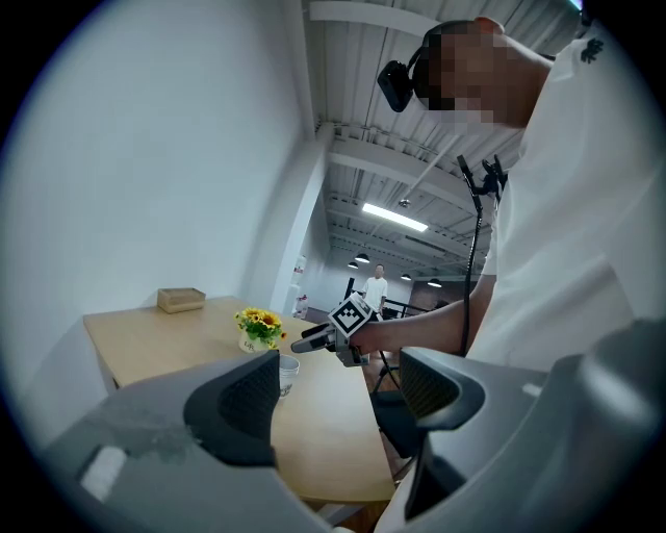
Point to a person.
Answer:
(376, 287)

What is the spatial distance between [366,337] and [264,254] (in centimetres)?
140.7

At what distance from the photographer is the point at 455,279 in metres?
4.16

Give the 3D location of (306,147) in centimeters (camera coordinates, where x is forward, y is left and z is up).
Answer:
(163.2, 36.1, 147.0)

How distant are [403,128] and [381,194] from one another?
4.838 feet

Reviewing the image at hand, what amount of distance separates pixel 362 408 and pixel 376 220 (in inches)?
157.89

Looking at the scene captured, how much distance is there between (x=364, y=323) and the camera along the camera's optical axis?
338 mm

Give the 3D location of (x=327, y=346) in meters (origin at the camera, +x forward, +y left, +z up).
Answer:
(0.331, 0.020, -0.178)

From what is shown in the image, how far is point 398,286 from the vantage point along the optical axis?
4.42 m

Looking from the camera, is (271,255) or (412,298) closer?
(271,255)

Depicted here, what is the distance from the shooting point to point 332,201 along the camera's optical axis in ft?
12.36

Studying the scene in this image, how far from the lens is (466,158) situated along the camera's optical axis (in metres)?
1.56

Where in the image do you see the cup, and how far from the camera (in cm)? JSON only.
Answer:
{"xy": [289, 372], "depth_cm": 34.6}

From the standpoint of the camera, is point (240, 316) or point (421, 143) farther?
point (421, 143)

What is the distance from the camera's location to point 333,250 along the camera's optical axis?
178.47 inches

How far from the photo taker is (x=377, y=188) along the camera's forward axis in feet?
9.51

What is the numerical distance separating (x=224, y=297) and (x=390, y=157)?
2.59m

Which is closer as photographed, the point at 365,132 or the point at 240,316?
the point at 240,316

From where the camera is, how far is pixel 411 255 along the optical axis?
175.42 inches
